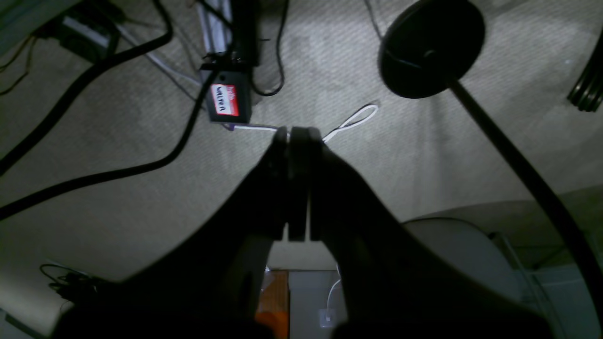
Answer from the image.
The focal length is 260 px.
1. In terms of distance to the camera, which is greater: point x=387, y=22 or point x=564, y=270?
Point x=564, y=270.
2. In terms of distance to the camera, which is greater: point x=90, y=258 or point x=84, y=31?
Point x=90, y=258.
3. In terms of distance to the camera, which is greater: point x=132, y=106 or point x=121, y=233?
Point x=121, y=233.
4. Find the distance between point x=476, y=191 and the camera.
36.5 inches.
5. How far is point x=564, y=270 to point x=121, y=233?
89.3 inches.
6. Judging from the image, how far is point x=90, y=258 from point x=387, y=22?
63.8 inches.
